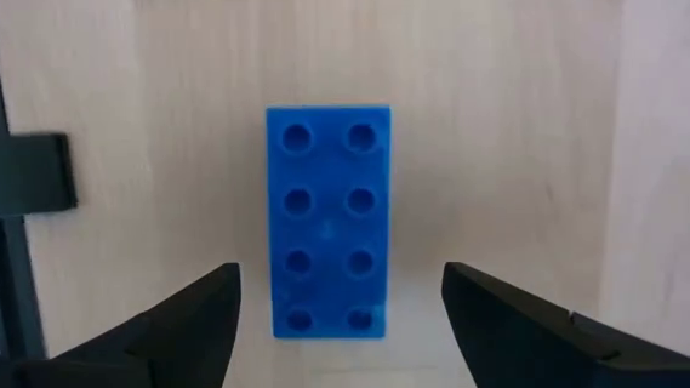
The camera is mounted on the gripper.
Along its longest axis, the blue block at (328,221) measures 6.3cm.
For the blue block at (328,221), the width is 3.2cm.
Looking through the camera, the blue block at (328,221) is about 10.7cm away.
